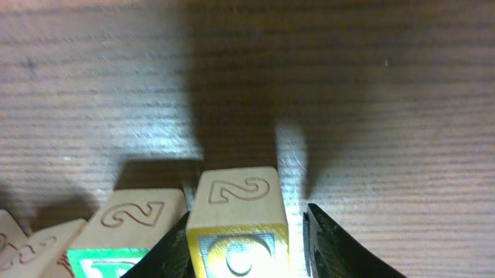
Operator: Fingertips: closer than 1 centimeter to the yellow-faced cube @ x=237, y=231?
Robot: Nope
